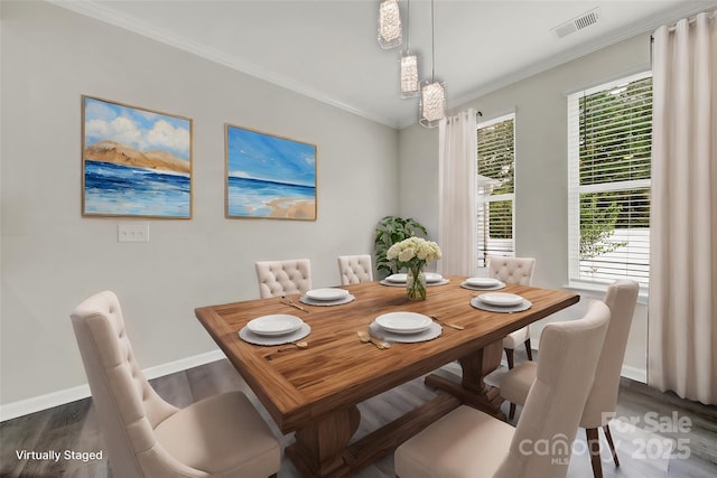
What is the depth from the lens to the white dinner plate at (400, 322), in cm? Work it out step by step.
Edge pixels: (374, 322), (433, 322)
Real span across the line of sight ≈ 24.6 cm
Apparent span = 433 - 374 = 59 px
Focal length ≈ 290 px
Depth = focal length × real span / apparent span = 290 × 24.6 / 59 = 120.9 cm
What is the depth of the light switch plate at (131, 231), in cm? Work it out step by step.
Edge pixels: (117, 233), (149, 232)
Real span across the line of sight ≈ 26.2 cm
Apparent span = √((149 - 117)² + (233 - 232)²) = 32 px
Depth = focal length × real span / apparent span = 290 × 26.2 / 32 = 237.4 cm
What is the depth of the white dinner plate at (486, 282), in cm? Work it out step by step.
Edge pixels: (465, 282), (502, 282)
Real span across the line of sight ≈ 27.4 cm
Apparent span = 502 - 465 = 37 px
Depth = focal length × real span / apparent span = 290 × 27.4 / 37 = 214.8 cm
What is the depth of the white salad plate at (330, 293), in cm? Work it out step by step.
Edge pixels: (305, 294), (349, 294)
Real span across the line of sight ≈ 27.6 cm
Apparent span = 349 - 305 = 44 px
Depth = focal length × real span / apparent span = 290 × 27.6 / 44 = 181.9 cm
